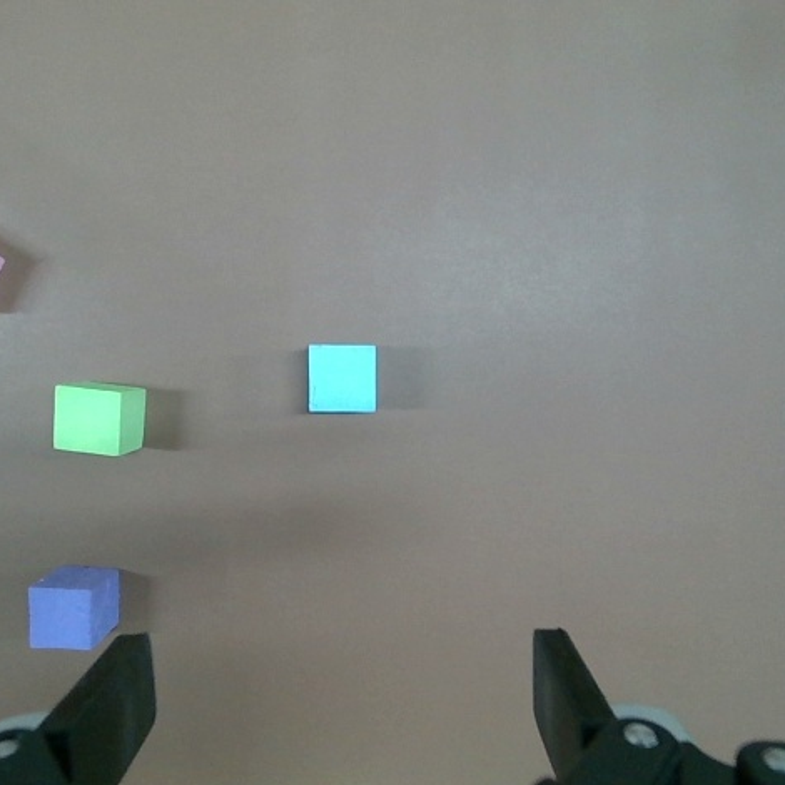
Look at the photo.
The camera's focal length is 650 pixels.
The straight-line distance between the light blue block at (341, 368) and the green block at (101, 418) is 22.0 centimetres.
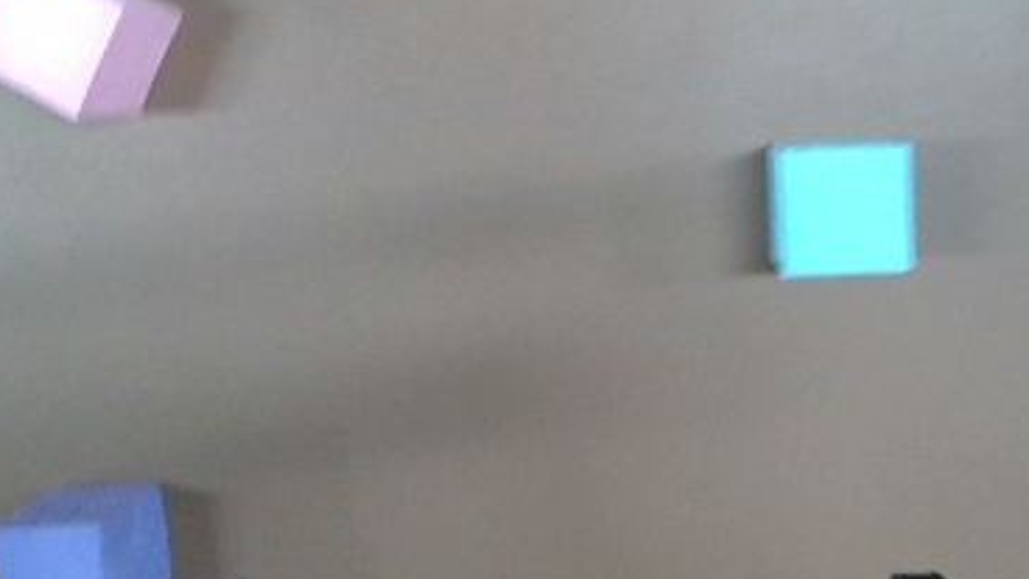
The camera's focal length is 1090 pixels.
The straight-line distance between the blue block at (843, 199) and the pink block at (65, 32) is 37.4 centimetres.
